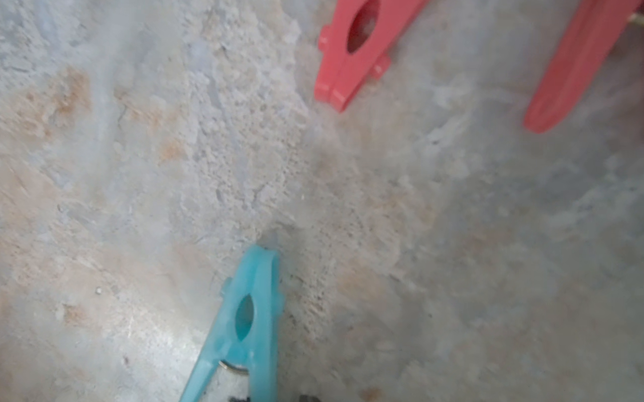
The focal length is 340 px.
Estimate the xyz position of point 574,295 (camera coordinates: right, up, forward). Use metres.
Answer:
(0.059, -0.021, 0.089)

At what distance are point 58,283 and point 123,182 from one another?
0.039m

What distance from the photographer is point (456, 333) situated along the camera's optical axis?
3.58 inches

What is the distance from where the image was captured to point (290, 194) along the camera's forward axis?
0.296 feet

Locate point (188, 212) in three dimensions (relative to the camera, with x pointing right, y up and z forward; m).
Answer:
(-0.038, -0.003, 0.092)

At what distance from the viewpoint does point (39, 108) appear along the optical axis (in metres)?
0.092

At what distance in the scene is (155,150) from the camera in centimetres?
9.1

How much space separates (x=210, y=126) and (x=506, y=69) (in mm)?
73

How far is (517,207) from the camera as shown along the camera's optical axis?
8.8 cm

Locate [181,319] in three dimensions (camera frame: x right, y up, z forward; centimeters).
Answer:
(-4.2, -3.3, 9.4)

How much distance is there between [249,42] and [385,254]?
62mm

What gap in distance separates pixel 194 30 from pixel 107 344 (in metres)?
0.091

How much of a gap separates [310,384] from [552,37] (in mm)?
99

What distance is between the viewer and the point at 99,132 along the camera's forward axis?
0.092 meters

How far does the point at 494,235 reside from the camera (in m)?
0.089

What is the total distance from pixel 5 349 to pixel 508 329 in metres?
0.154

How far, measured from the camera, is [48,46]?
0.298 feet

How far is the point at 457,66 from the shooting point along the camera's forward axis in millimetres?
86
